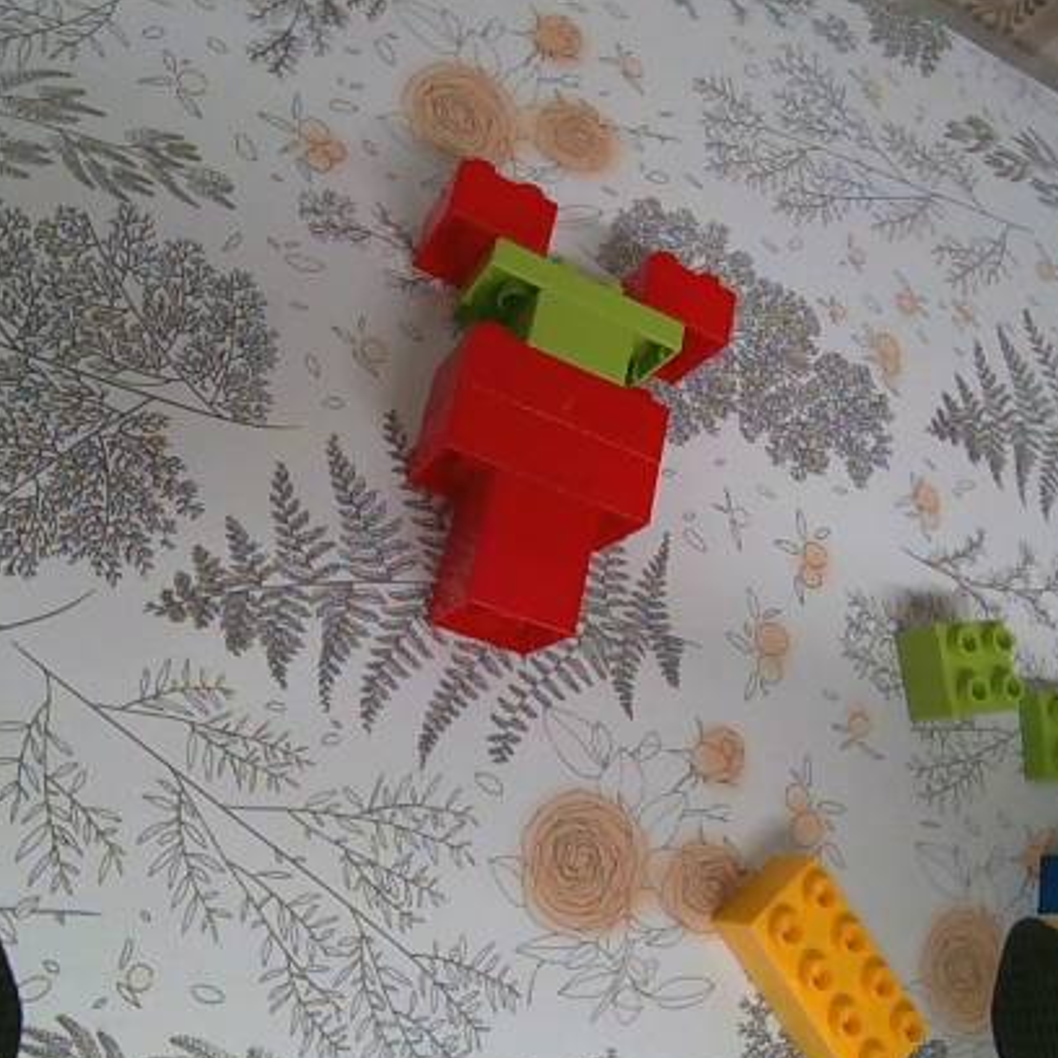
Prompt: Estimate the green brick at pixel 955,662's real width, not how big it looks in the image.
Response: 3.7 centimetres

Prompt: What's the distance to the green brick at pixel 955,662 from the camera position?
Response: 33.5 centimetres

Prompt: What's the spatial distance between the orange-yellow brick at pixel 789,927 and the green brick at pixel 955,662?
Response: 11.2 centimetres

